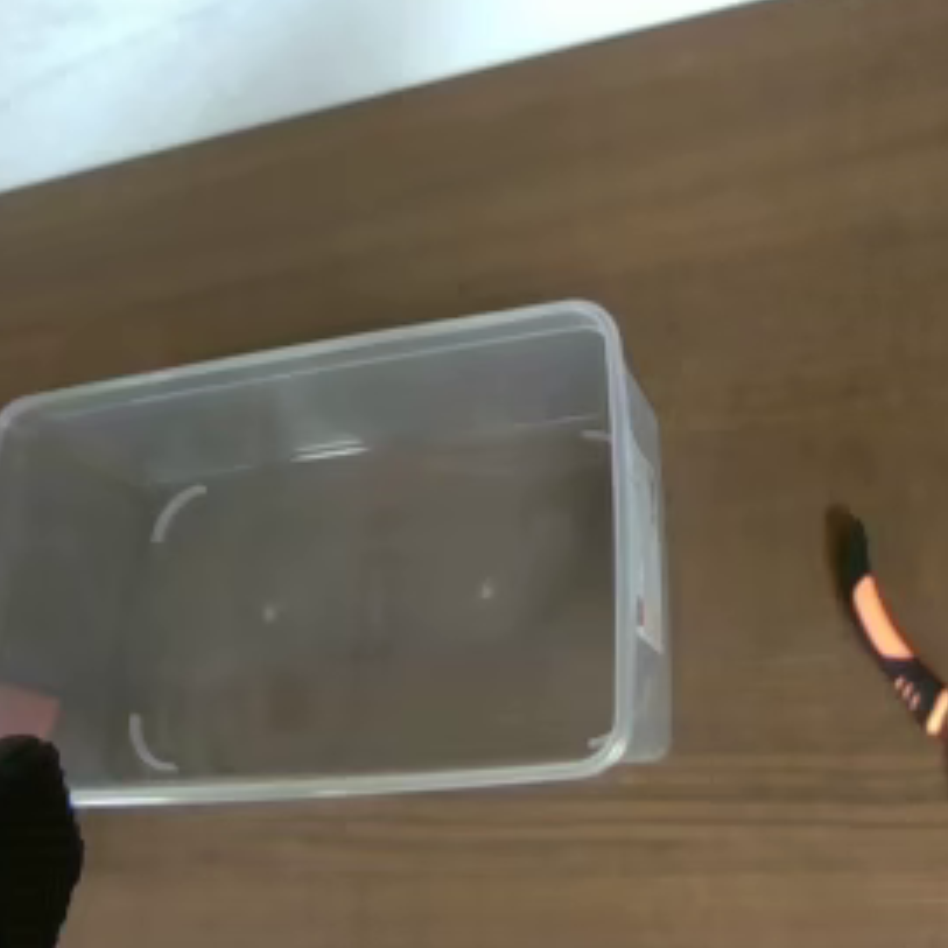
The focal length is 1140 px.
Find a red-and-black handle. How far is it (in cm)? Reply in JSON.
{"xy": [925, 697], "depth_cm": 44.6}
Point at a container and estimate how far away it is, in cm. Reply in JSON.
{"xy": [313, 592], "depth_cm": 56.5}
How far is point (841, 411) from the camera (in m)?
0.52
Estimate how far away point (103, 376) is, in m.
0.66
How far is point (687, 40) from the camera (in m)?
0.62
